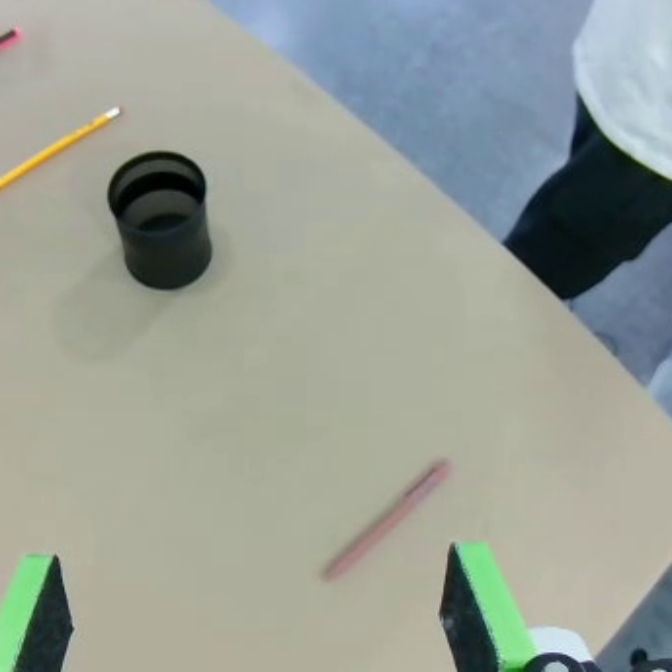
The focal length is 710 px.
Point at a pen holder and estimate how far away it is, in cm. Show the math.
Position in the image: (159, 186)
Endpoints: (154, 152), (163, 287)
Span in pixels = sqrt((163 - 154)^2 + (287 - 152)^2) = 135 px
Physical span ≈ 11.9 cm
Depth = focal length * physical span / span in pixels = 710 * 11.9 / 135 = 62.6 cm
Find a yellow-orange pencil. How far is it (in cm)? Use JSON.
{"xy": [45, 153], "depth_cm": 69.6}
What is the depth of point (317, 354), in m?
0.617
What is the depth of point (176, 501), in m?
0.571
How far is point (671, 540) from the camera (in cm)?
54.9
